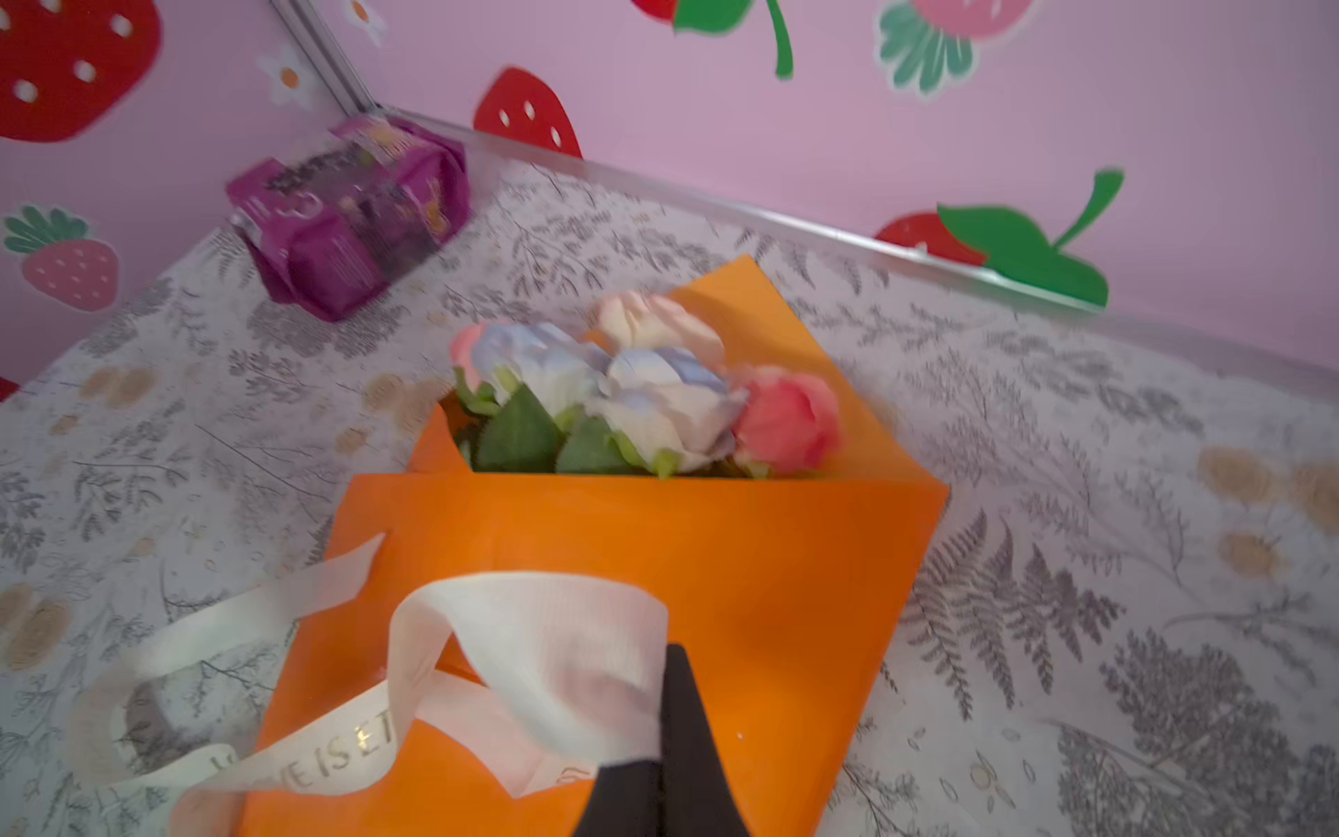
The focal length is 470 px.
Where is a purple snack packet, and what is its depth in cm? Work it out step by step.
Location: (341, 219)
Edge pixels: (327, 144), (395, 279)
Span in pixels = sqrt((395 - 327)**2 + (279 - 144)**2) = 151 px
Real span ~ 11.9 cm
Depth = focal length * real span / span in pixels = 470 * 11.9 / 151 = 37.0 cm
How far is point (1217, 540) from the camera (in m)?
0.222
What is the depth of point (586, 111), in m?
0.424
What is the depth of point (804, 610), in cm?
19.2
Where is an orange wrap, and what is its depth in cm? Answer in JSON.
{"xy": [778, 568], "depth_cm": 19.7}
